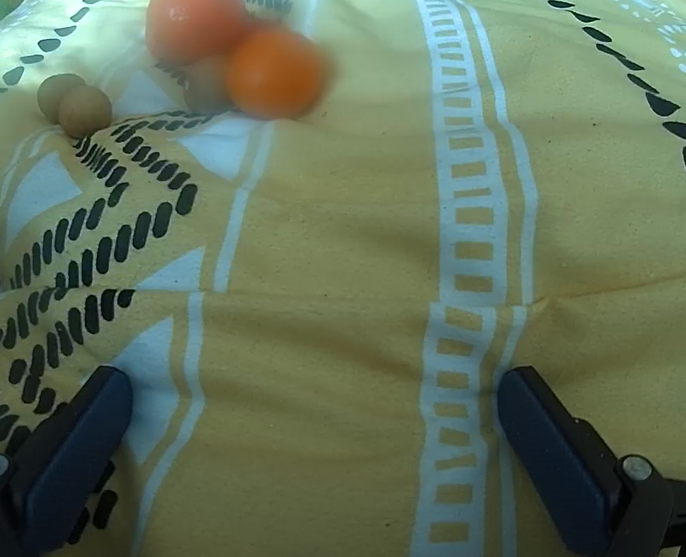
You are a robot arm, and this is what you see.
Question: Camera-to-surface at (130,448) range? (Unit: cm) Digits only.
Answer: 8.6

Question: ok so the surface at (196,299) and the surface at (97,25), which one is further away from the camera in this shot
Answer: surface at (97,25)

Question: ok so the surface at (3,47) and the surface at (338,182), which one is further away from the camera in this shot
Answer: surface at (3,47)

Question: How far apart, point to point, are the surface at (3,47) and the surface at (97,25)? (Unit: cm) Digits only.
Answer: 7.3

Question: What's the spatial distance between the surface at (569,342) and the surface at (130,448)? (Unit: cm) Digits only.
Answer: 10.9

Question: I need the actual distance from the surface at (196,299) to the surface at (338,182), not the on-screen one. (Unit: cm) Digits only.
Answer: 5.2

